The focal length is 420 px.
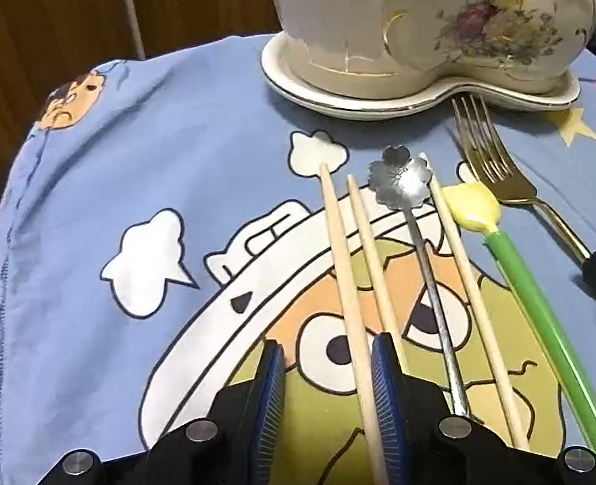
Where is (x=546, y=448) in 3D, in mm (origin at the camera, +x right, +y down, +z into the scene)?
(80, 67, 106)

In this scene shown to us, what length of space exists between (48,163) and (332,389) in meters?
0.167

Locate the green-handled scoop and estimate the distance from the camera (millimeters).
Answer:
[544, 322], 130 millimeters

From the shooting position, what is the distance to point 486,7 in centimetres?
14.3

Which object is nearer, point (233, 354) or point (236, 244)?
point (233, 354)

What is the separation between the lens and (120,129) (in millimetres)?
190

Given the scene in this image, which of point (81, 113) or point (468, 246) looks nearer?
point (468, 246)

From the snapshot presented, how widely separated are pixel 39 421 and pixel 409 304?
135 millimetres

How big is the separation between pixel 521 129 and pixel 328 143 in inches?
4.25

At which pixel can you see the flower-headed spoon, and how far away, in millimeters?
(402, 176), 170 millimeters

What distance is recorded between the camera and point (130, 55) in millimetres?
758

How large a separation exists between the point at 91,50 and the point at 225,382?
0.780 metres

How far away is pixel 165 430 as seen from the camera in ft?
0.372

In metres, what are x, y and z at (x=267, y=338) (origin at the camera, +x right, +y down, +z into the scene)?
(-0.010, 0.031, 0.134)

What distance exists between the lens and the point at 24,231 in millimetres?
155

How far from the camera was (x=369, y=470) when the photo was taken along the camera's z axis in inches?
4.24

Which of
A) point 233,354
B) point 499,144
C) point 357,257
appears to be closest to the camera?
point 233,354

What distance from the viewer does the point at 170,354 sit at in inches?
5.06

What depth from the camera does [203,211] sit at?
0.538 ft

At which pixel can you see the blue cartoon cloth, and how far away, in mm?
(72, 222), 160 mm
